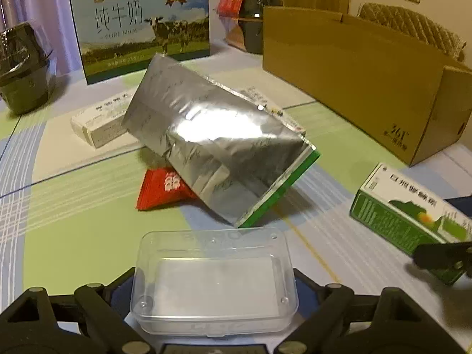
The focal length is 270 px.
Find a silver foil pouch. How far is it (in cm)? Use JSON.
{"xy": [216, 148], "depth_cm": 18.7}
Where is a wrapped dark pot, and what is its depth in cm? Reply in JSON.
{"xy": [19, 76], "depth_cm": 33.1}
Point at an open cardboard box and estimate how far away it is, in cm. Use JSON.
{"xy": [363, 76], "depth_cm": 26.1}
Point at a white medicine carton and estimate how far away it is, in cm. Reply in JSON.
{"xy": [102, 123], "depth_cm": 29.0}
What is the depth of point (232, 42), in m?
0.590
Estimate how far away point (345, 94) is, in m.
0.304
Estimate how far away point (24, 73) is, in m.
0.335
